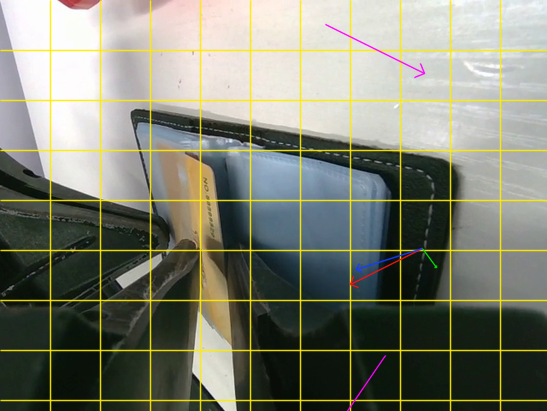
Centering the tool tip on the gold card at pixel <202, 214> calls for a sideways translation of 0.4 centimetres left.
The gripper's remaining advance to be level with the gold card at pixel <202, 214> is 1.0 centimetres.
